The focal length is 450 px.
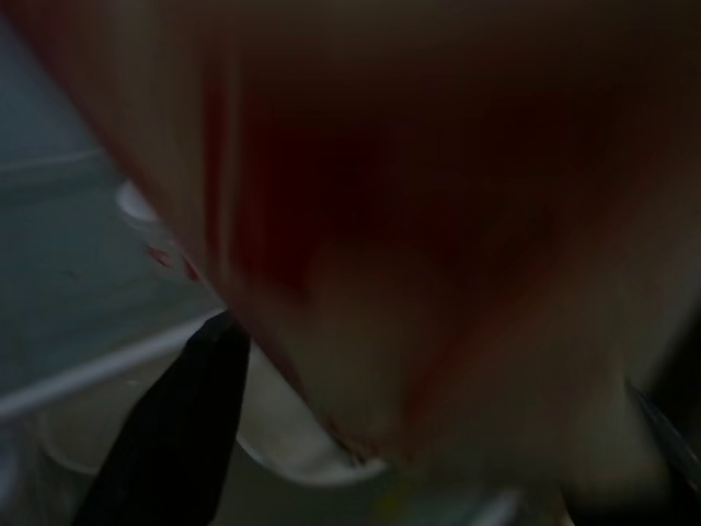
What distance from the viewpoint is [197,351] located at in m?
0.082

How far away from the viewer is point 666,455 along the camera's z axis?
71 mm

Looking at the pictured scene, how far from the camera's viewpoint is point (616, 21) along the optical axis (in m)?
0.115

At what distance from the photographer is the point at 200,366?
0.078 meters

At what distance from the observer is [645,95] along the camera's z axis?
4.71 inches

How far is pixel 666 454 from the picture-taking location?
0.071m
